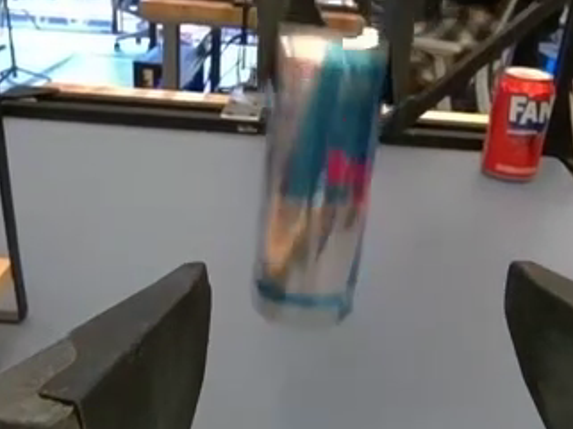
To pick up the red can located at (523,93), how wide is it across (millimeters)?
around 62 mm
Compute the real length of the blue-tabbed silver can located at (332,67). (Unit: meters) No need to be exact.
around 0.14 m
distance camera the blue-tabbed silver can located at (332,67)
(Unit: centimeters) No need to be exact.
around 25 cm
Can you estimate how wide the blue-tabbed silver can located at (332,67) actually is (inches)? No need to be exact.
around 2 in
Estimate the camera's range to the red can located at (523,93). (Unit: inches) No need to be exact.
around 26 in
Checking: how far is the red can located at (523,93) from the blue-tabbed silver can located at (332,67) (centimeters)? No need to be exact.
around 47 cm
